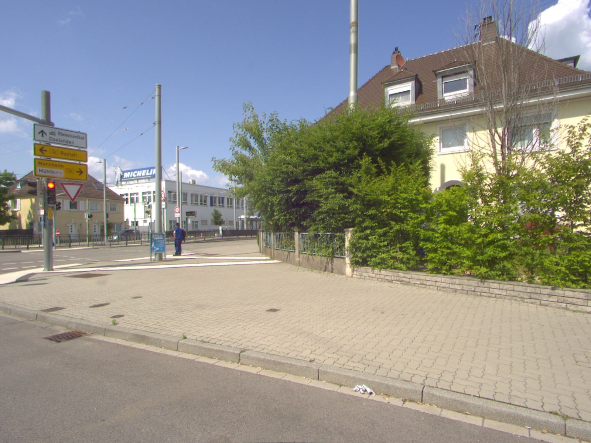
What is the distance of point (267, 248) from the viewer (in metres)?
17.0

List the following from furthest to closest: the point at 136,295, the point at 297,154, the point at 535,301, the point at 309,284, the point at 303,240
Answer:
the point at 303,240 → the point at 297,154 → the point at 309,284 → the point at 136,295 → the point at 535,301

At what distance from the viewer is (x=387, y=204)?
8665mm

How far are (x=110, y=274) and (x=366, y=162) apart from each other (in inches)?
337

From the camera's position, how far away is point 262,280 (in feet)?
30.9

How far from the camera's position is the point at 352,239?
956cm

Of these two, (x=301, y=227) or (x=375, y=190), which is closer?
(x=375, y=190)

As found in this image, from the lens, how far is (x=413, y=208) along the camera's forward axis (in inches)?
320

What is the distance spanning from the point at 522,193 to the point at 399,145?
4613 millimetres

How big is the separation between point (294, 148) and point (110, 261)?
10.4 meters

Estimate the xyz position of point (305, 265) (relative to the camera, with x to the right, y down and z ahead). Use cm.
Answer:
(33, 142, 1212)

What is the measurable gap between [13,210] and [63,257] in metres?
37.4

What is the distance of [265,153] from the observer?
1566 cm

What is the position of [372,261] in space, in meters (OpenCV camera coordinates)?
(1.89, 0.93, 8.90)

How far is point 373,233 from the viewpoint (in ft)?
29.9

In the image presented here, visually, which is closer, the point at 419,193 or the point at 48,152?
the point at 419,193

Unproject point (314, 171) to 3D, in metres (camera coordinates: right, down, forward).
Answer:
(0.57, -1.42, 10.72)

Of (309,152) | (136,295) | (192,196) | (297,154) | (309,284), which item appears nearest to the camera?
(136,295)

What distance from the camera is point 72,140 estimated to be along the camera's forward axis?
13473 mm

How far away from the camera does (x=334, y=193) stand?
10.0m

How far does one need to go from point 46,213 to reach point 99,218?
7511 millimetres

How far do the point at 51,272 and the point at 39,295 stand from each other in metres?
5.36

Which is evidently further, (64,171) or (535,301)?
(64,171)
